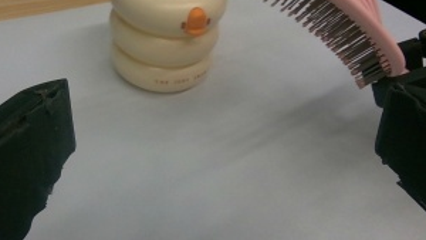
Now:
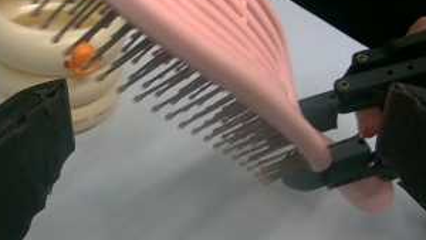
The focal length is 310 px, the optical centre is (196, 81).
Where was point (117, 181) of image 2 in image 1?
[213, 133]
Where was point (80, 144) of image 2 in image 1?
[180, 101]
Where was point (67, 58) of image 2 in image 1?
[184, 20]
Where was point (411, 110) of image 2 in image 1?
on the gripper
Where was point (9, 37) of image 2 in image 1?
[139, 2]
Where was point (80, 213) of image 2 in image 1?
[186, 155]
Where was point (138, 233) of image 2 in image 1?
[235, 176]
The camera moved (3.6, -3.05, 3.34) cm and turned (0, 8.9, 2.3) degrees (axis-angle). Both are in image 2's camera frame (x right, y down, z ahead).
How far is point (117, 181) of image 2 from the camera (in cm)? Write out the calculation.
In image 1: (213, 133)
Lens distortion: small
Corrected for the turn = (213, 133) rotated by (0, -8.9, -2.3) degrees = (167, 133)
Shift in x = 167 − 117 = 50 px
Pixels from centre = 167 − 196 = -29 px
Depth = (focal length × move right − pixels from centre × move ahead) / shift = (310 × 3.6 − (-29) × 3.34) / 50 = (1116 − (-96.86)) / 50 = 1212.86 / 50 = 24.3 cm
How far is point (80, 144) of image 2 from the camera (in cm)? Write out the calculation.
In image 1: (180, 101)
Lens distortion: small
Corrected for the turn = (180, 101) rotated by (0, -8.9, -2.3) degrees = (132, 103)
Shift in x = 132 − 80 = 52 px
Pixels from centre = 132 − 196 = -64 px
Depth = (focal length × move right − pixels from centre × move ahead) / shift = (310 × 3.6 − (-64) × 3.34) / 52 = (1116 − (-213.76)) / 52 = 1329.76 / 52 = 25.6 cm
